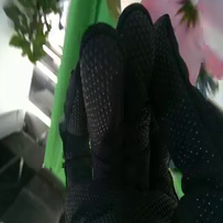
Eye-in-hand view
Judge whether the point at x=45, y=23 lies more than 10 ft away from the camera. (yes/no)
no
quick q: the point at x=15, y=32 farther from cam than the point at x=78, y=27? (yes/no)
yes
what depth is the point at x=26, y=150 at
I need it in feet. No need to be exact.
Maybe 9 ft.
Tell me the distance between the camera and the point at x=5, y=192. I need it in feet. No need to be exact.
I'd say 6 ft.
